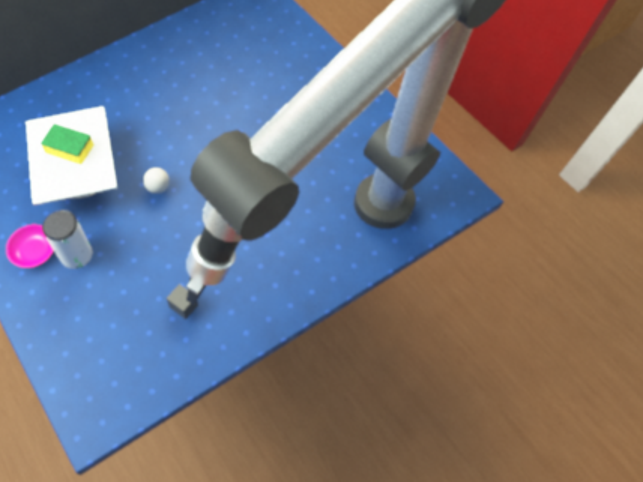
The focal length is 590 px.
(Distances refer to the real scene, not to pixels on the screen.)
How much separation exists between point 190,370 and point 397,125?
559mm

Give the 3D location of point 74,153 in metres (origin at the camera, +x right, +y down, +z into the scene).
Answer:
(-0.490, -0.174, 1.111)

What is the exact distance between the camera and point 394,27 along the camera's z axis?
2.403 feet

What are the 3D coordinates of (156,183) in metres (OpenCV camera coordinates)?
(-0.341, -0.118, 1.181)

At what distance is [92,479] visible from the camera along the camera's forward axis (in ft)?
5.764

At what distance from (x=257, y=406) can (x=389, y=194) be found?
1065 millimetres

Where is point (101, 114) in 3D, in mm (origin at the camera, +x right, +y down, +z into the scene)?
(-469, -270, 1207)

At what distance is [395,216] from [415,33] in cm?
51.1

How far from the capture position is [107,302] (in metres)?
1.087

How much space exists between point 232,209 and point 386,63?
0.833 ft

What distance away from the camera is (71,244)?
1036 millimetres

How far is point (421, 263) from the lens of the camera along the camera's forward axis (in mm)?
2280

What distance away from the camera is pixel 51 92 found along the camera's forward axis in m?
1.331

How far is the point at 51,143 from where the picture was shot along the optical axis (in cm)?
111.8

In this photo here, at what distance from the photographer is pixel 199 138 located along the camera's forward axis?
1.303 meters

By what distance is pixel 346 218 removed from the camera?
48.70 inches
